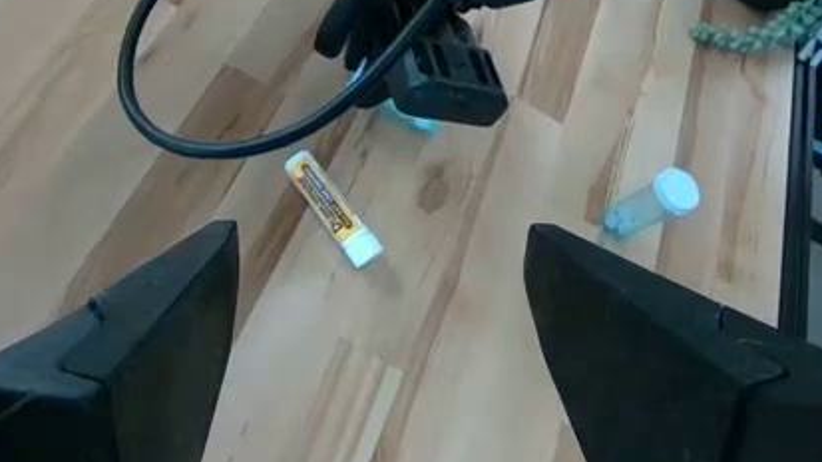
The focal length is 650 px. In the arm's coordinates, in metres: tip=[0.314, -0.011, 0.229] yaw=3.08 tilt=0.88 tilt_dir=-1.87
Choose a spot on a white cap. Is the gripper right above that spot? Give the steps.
White cap: at (675, 184)
Spot straight below the gripper: (227, 412)
Error right in the picture ≈ 0.246 m
Error up in the picture ≈ 0.124 m
Picture right, in the arm's axes = (cos(yaw), sin(yaw)) = (cos(3.08), sin(3.08)) = (-0.998, 0.062)
Picture up, in the arm's axes = (-sin(yaw), cos(yaw)) = (-0.062, -0.998)
Move = error right * picture right + error up * picture up = 0.246 * (-0.998, 0.062) + 0.124 * (-0.062, -0.998) = (-0.253, -0.108) m
Target = tip + move = (0.314, -0.011) + (-0.253, -0.108) = (0.061, -0.119) m
Distance to move = sqrt((-0.253)^2 + (-0.108)^2) = 0.275 m
Lined up (within 0.02 m)? 0.275 >= 0.02, so no
